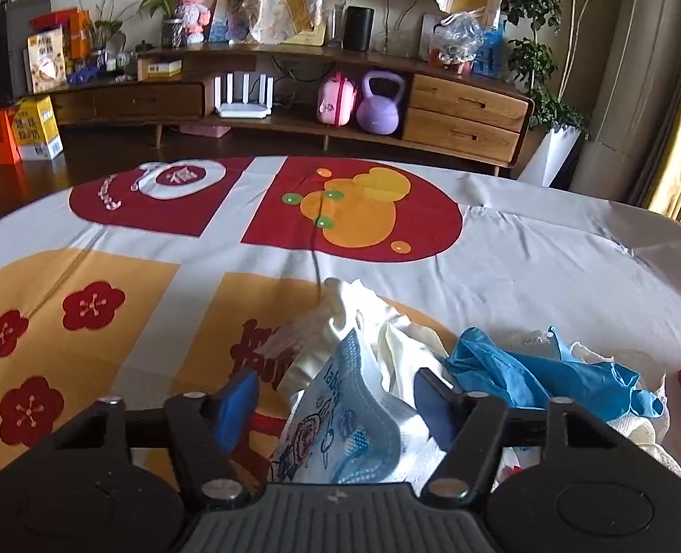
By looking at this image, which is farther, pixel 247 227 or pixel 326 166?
pixel 326 166

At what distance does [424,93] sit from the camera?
4.608ft

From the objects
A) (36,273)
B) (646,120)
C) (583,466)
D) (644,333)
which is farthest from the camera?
(646,120)

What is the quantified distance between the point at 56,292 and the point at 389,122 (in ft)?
4.822

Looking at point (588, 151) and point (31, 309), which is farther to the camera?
point (588, 151)

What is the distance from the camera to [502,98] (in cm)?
137.6

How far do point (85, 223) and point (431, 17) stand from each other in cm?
174.0

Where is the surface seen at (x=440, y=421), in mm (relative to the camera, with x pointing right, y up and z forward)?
(31, -44, 110)

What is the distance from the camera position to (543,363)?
214 mm

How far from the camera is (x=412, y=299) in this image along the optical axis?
1.014 feet

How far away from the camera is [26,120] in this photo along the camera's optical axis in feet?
4.403

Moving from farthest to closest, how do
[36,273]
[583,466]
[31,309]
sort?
1. [36,273]
2. [31,309]
3. [583,466]

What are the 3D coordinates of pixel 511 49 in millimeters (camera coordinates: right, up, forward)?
(808, 1071, 1462)

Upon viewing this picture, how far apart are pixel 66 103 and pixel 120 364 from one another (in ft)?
6.464

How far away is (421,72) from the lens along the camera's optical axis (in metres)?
1.364

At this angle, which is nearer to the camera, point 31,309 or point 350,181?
point 31,309

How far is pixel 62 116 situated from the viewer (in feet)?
4.870

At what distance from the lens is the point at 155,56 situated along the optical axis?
1386 mm

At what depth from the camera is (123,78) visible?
55.19 inches

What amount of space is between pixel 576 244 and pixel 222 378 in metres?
0.427

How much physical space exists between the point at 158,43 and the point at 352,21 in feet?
3.062

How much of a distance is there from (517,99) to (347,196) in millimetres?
1362

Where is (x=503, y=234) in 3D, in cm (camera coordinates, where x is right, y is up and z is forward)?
(18.3, 4.7, 40.7)
